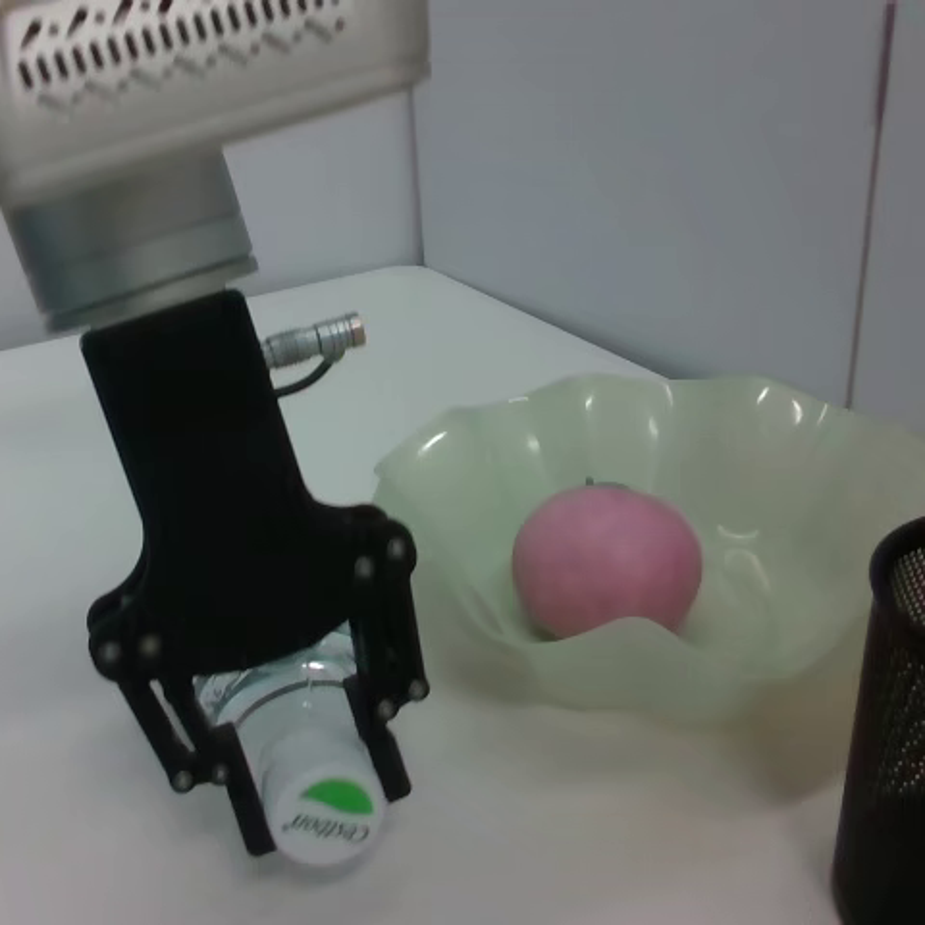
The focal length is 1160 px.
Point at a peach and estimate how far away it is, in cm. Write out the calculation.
Pixel: (607, 561)
Edge pixels: (512, 566), (703, 553)
Apparent size = sqrt((703 - 512)^2 + (566 - 553)^2) = 191 px
Real size ≈ 6.8 cm
Depth = focal length * real size / apparent size = 1160 * 6.8 / 191 = 41.3 cm
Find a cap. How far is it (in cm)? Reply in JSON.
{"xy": [320, 812], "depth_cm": 32.5}
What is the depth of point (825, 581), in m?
0.457
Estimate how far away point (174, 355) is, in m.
0.274
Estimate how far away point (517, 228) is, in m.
0.788
